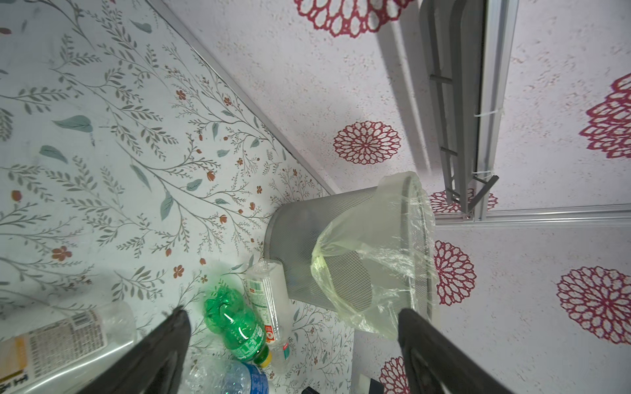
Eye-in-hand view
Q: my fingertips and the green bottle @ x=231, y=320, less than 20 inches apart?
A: yep
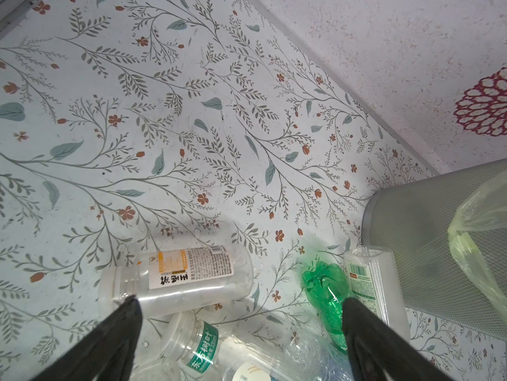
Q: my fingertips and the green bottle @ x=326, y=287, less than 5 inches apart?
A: nope
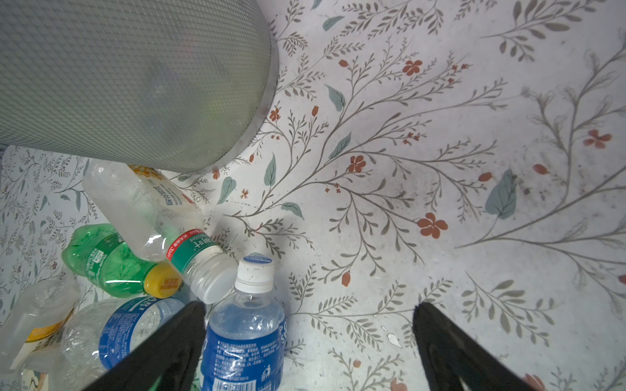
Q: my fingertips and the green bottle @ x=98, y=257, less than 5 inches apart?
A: nope
